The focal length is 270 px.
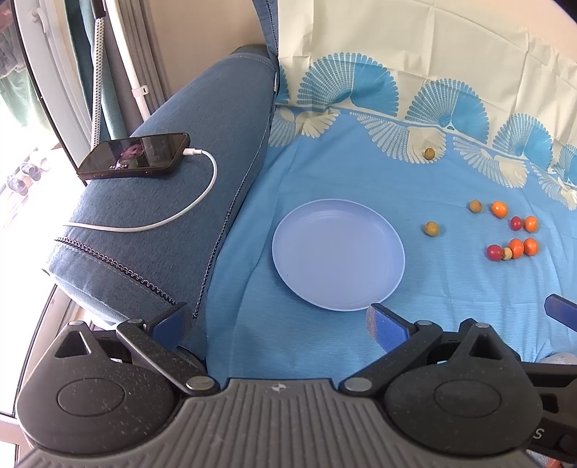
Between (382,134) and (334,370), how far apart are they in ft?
1.62

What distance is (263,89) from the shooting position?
1.699 ft

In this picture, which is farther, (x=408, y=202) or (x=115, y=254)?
(x=408, y=202)

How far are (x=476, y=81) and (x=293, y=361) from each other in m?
0.77

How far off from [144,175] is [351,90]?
514mm

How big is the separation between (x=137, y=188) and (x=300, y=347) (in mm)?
267

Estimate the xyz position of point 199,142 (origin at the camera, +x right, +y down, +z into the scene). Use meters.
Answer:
(-0.111, -0.134, 0.335)

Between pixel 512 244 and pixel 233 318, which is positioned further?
pixel 512 244

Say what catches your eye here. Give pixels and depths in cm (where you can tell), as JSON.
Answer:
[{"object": "black phone", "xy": [135, 155], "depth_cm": 28.1}, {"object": "white charging cable", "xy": [205, 192]}, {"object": "empty pale blue plate", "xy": [338, 254], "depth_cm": 38.5}, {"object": "blue sofa armrest", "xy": [188, 173], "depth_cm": 29.2}]

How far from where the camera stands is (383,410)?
0.165ft

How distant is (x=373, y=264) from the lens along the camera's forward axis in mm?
370

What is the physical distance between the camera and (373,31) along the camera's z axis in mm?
460

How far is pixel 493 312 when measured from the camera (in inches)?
12.36

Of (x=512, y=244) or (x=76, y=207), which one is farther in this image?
(x=512, y=244)

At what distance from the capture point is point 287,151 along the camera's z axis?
1.696 feet

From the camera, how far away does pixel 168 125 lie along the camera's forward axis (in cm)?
33.9

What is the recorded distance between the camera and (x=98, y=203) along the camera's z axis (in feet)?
0.80

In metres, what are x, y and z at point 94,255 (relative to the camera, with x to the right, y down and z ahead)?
(-0.179, 0.014, 0.211)
